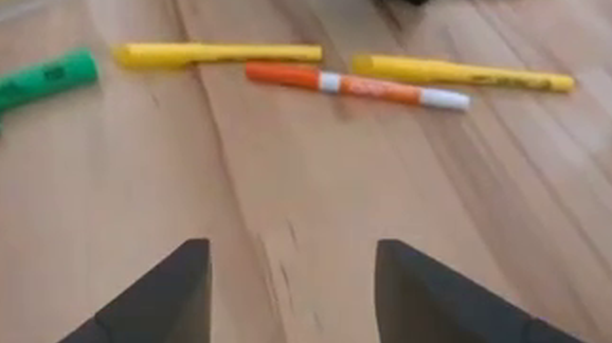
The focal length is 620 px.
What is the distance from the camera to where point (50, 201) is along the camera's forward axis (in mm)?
311

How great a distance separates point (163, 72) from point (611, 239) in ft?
0.88

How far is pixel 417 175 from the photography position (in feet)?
1.12

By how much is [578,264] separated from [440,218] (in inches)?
2.64

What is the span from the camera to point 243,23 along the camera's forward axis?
42.6cm

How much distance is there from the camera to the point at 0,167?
325 millimetres

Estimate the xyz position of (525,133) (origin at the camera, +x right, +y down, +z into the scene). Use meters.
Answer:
(0.126, -0.022, 0.370)

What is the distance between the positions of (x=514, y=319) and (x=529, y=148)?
11.89 inches

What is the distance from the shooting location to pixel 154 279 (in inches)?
3.33

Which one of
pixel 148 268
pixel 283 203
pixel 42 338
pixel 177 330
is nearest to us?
pixel 177 330

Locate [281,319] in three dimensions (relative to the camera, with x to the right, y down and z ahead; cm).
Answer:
(-1.2, 6.6, 27.8)

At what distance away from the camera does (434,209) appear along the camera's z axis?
1.072 feet

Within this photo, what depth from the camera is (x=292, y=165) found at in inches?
13.38

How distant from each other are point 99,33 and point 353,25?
176 millimetres

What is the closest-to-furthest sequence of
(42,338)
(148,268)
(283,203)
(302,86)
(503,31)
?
(42,338)
(148,268)
(283,203)
(302,86)
(503,31)

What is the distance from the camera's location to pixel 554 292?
0.982 ft

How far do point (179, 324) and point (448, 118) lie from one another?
0.32m

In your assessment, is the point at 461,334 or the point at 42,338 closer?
the point at 461,334

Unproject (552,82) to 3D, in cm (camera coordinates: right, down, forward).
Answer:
(14.9, -5.5, 39.2)

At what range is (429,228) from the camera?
1.046 feet

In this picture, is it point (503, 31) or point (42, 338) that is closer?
point (42, 338)

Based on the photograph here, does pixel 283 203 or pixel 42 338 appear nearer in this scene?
pixel 42 338

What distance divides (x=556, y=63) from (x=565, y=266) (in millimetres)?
162
